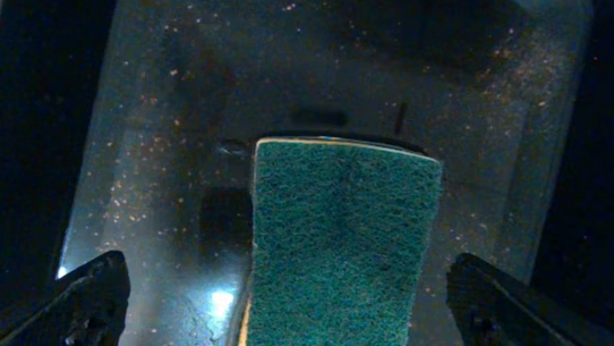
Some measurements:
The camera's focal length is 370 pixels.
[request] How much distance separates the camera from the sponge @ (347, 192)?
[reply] Around 4 inches
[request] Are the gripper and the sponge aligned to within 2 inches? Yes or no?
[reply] Yes
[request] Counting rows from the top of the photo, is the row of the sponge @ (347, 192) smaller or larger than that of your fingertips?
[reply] Smaller
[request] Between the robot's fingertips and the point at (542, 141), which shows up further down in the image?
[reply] The robot's fingertips
